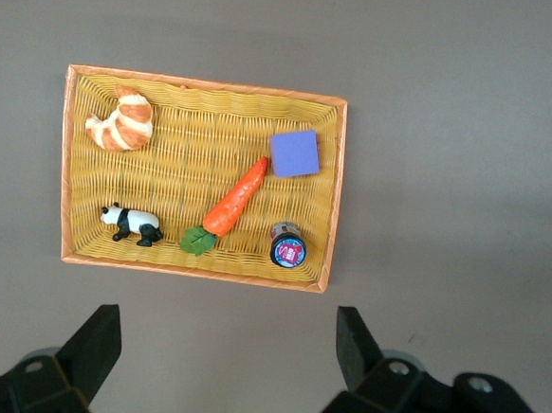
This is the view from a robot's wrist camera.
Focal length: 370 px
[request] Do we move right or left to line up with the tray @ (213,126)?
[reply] left
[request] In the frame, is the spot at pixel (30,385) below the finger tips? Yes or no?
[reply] yes
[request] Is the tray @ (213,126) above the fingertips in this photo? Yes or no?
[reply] yes
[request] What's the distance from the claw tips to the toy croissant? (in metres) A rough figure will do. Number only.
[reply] 0.42
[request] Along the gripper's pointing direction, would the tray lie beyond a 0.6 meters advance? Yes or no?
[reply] no
